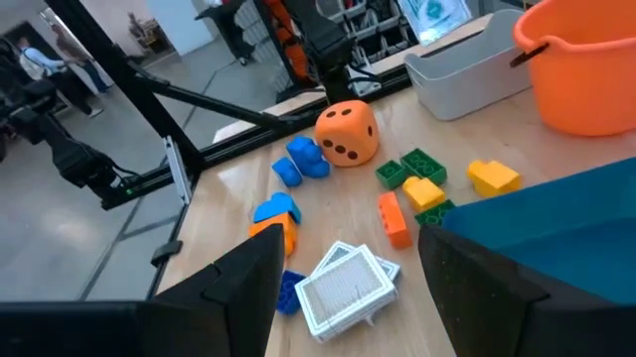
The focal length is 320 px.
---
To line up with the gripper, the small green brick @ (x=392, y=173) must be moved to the left in this image.
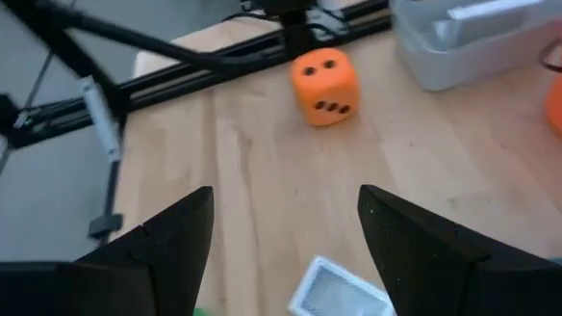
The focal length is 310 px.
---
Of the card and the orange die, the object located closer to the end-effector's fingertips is the card.
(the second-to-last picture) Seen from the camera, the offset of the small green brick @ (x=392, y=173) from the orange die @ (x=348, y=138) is 5.6 cm right, 5.4 cm down and 4.9 cm back.
